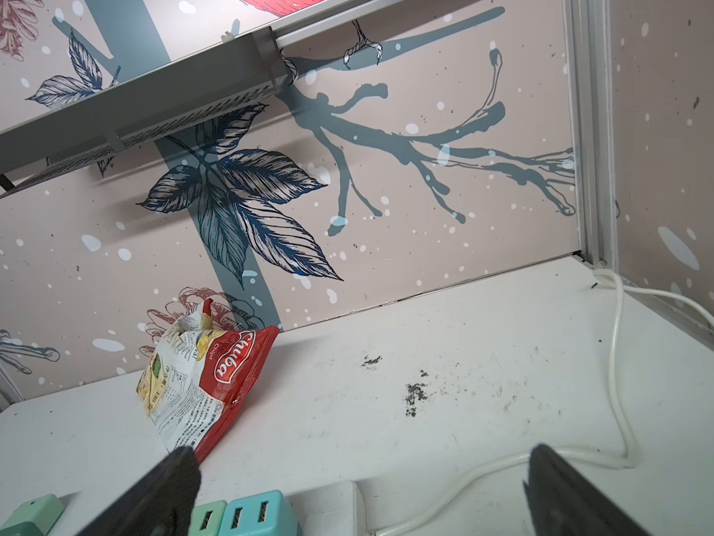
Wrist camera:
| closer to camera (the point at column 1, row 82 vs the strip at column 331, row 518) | the strip at column 331, row 518 |
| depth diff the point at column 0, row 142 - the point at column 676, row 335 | 7.5 cm |
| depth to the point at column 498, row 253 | 58.1 cm |
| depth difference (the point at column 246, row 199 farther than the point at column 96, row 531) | 52.1 cm |
